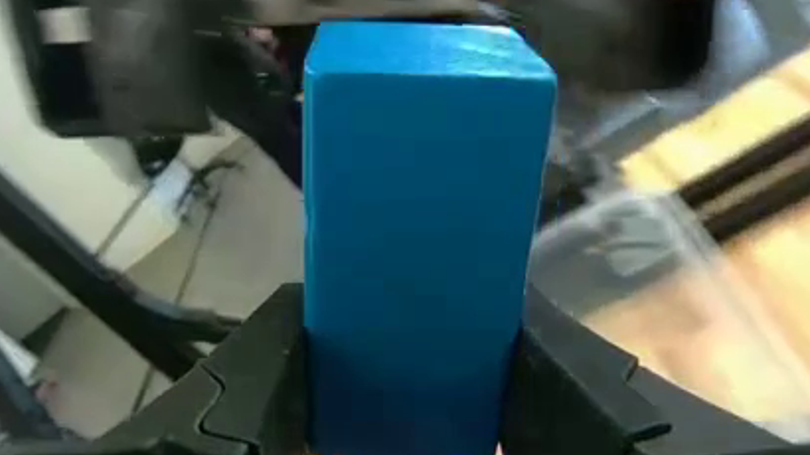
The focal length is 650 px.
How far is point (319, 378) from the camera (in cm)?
9.1
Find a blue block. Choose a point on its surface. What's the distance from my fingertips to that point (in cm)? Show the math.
Where the fingertips would meet: at (408, 313), depth ≈ 10.9 cm
Blue block: at (427, 95), depth ≈ 7.7 cm
Ahead = object depth − fingertip depth = 7.7 − 10.9 = -3.2 cm
Right of the fingertips ≈ -0.1 cm
Down from the fingertips ≈ -3.1 cm
Distance = √(ahead² + right² + down²) = √((-3.2)² + (-0.1)² + (-3.1)²) = 4.5 cm
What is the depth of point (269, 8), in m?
0.172
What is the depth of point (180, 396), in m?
0.067
